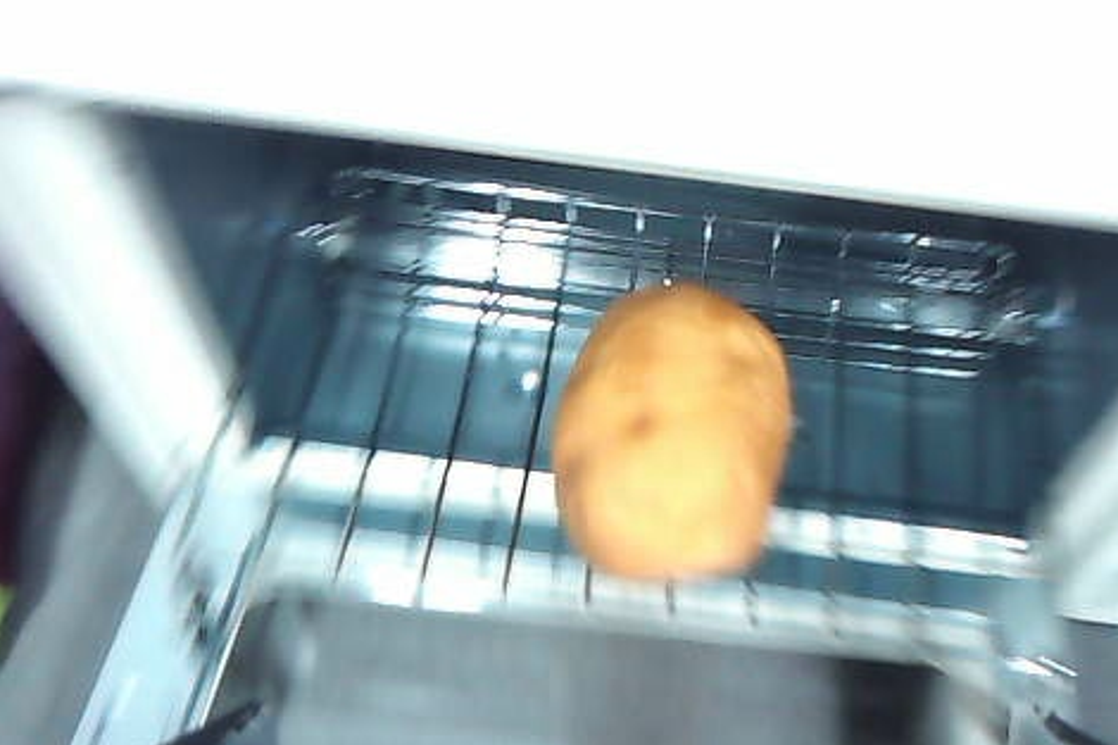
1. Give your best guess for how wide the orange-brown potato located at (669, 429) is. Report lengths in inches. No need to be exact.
2
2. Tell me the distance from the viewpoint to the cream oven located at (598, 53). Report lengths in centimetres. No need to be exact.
22
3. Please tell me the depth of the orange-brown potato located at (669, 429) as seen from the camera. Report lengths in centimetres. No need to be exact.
26
